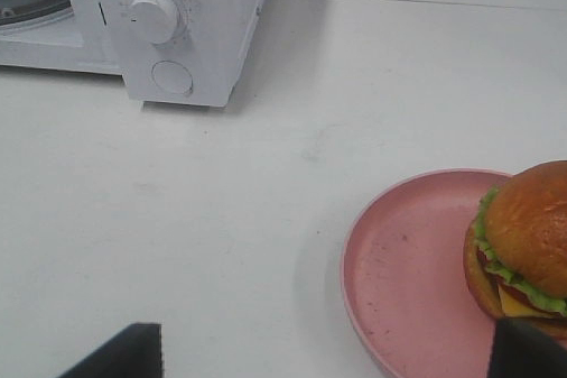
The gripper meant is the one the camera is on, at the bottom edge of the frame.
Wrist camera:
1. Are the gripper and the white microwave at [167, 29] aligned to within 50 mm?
No
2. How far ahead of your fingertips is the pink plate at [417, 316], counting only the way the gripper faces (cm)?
24.3 cm
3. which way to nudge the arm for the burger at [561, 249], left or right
Right
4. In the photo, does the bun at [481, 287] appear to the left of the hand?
No
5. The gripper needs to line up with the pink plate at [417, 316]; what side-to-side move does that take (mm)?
Right: 70 mm
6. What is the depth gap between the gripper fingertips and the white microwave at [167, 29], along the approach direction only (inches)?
14.5 in
